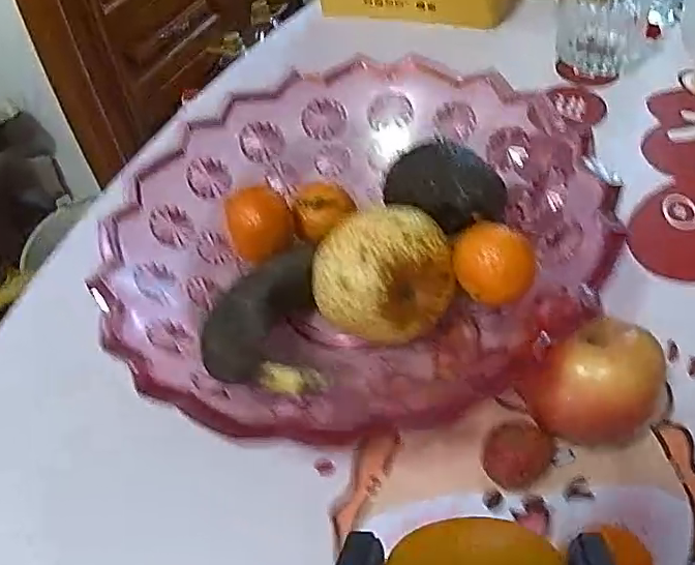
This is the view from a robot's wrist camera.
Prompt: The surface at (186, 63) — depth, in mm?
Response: 1500 mm

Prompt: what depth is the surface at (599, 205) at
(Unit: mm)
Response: 299 mm

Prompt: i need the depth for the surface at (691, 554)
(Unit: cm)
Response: 24.2 cm

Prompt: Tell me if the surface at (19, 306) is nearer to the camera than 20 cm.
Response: no

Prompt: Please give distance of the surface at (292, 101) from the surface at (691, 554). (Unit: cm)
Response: 35.6 cm

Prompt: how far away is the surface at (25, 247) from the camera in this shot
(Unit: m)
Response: 1.334 m

